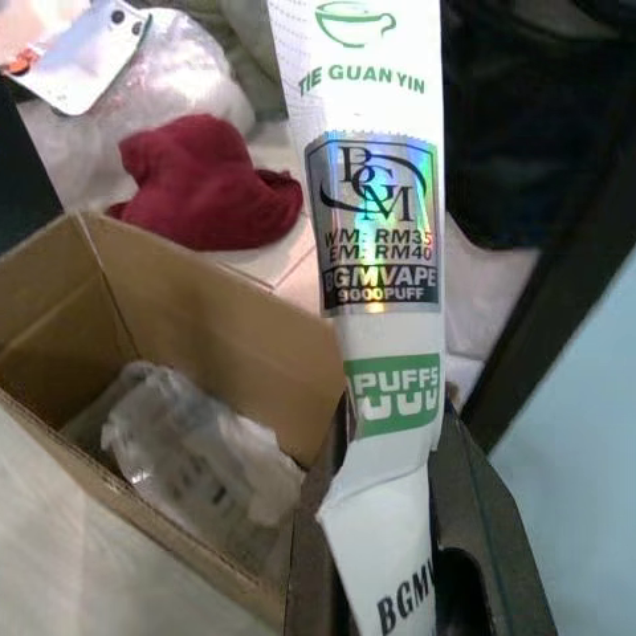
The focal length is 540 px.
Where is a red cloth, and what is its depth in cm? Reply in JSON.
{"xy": [203, 198], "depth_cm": 98.3}
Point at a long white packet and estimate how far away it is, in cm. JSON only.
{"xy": [359, 62], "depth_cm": 6.6}
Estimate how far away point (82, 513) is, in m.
0.744
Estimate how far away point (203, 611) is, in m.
0.681
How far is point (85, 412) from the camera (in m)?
0.663
